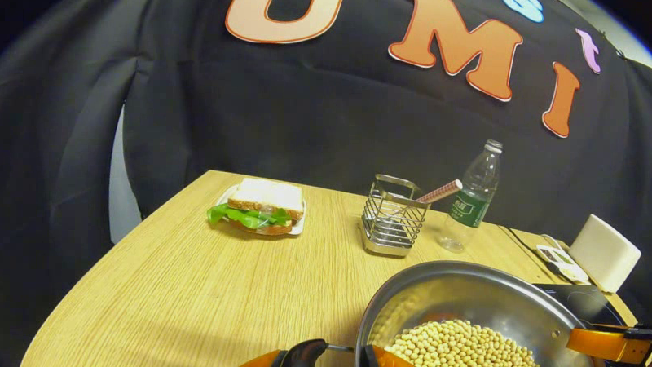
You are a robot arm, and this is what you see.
Is the spot at pixel (x=158, y=195) more remote from the camera than the spot at pixel (x=312, y=257)? (yes/no)
Yes
At what distance from the camera does the spot at pixel (x=447, y=72) appear? Reply in plain English.
It's 564 millimetres away.
Estimate the distance between the camera and the spot at pixel (x=501, y=261). Reply in plain English.
Looks like 410 millimetres.
Estimate the distance between the camera and the spot at pixel (x=403, y=77). Reply in plain English.
It's about 578 millimetres away.
